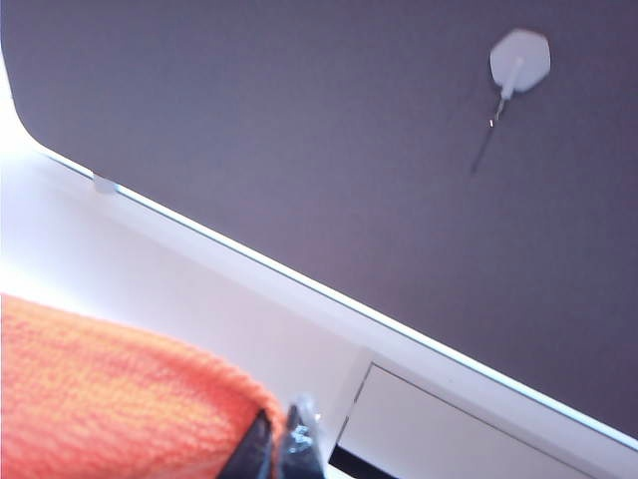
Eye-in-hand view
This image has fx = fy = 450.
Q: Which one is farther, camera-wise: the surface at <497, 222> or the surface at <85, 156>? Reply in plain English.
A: The surface at <85, 156>, I'd say.
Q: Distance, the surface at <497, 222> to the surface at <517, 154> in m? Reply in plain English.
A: Just about 0.049 m.
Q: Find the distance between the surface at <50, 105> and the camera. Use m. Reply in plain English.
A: Roughly 0.418 m.
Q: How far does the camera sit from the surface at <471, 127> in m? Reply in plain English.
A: About 0.275 m.
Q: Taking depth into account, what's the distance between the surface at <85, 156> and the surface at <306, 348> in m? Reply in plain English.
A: Estimated: 0.283 m.
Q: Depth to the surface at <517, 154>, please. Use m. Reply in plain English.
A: It's 0.273 m away.
